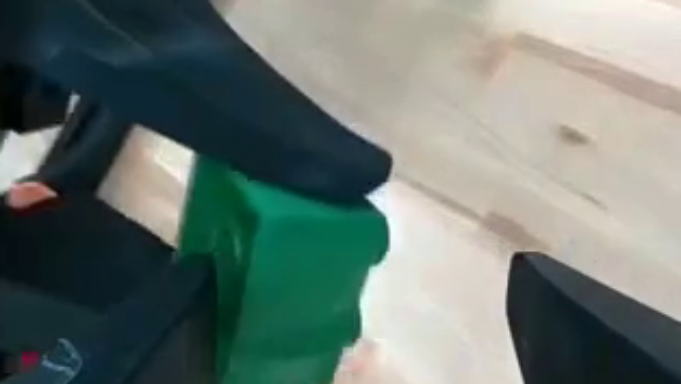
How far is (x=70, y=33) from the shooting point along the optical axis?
0.332ft

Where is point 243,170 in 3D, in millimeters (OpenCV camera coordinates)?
(-14, -3, 102)

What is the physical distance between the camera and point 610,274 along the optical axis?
388 mm

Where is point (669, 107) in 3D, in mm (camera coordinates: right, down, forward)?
(181, -47, 394)

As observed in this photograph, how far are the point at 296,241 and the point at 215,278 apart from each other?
0.013 meters

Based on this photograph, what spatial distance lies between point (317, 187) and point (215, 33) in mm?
36

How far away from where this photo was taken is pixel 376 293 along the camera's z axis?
1.520 ft

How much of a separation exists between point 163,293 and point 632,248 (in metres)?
0.348

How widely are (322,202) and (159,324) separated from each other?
1.31 inches

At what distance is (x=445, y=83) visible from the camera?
0.477m

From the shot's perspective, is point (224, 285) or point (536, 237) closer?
point (224, 285)

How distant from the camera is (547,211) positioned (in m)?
0.416

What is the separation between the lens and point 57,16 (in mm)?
101

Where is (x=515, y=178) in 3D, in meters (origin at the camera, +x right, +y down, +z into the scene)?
(0.105, -0.008, 0.432)

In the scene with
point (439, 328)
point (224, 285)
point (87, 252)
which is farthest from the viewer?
point (439, 328)

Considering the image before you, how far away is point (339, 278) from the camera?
0.104m

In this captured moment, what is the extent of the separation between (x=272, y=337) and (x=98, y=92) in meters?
0.044

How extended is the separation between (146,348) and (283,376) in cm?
3.7

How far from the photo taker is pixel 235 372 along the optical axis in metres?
0.102

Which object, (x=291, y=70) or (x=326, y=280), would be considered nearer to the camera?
(x=326, y=280)

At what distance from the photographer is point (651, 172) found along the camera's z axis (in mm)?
390

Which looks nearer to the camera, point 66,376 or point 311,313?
point 66,376

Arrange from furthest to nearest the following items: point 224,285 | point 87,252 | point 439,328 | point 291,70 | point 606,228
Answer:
point 291,70, point 439,328, point 606,228, point 87,252, point 224,285
